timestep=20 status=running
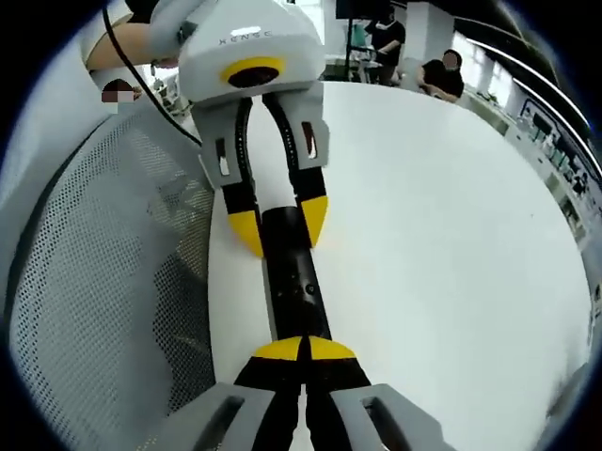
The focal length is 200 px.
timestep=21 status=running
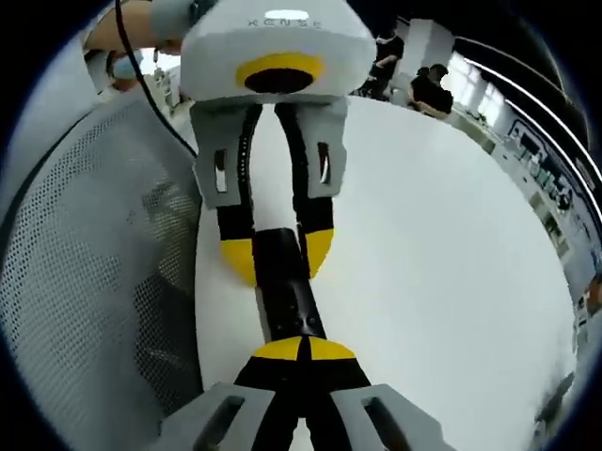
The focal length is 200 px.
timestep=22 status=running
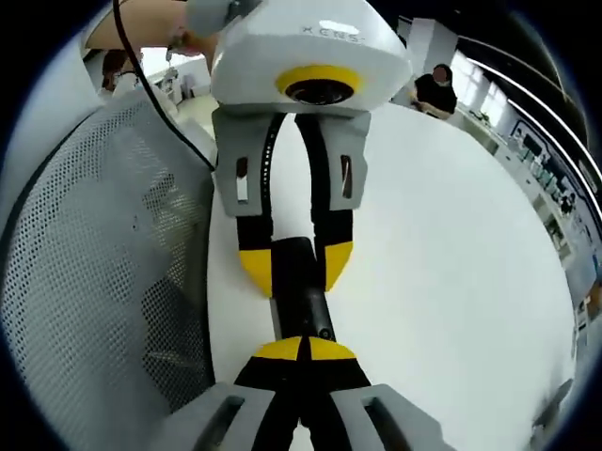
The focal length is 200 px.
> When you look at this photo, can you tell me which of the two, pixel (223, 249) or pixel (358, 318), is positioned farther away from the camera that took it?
pixel (223, 249)
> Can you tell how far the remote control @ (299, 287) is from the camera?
16.0 cm
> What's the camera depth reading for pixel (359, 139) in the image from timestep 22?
10.9 cm
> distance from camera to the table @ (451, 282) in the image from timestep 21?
17.6 cm
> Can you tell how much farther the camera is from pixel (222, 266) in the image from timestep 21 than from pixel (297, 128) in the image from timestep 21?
6.0 cm
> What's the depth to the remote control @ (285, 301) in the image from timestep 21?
14.9 cm
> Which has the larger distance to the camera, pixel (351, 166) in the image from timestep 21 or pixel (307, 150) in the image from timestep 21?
pixel (351, 166) in the image from timestep 21
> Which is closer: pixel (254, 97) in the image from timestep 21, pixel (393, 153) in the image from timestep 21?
pixel (254, 97) in the image from timestep 21
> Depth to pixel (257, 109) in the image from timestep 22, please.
8.5 cm
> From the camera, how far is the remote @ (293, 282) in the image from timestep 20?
15.8 cm
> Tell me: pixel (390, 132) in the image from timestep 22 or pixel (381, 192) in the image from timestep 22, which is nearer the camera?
pixel (381, 192) in the image from timestep 22
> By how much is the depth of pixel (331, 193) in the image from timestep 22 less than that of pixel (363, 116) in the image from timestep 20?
22.8 cm
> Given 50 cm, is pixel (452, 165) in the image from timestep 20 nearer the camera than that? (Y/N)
Y
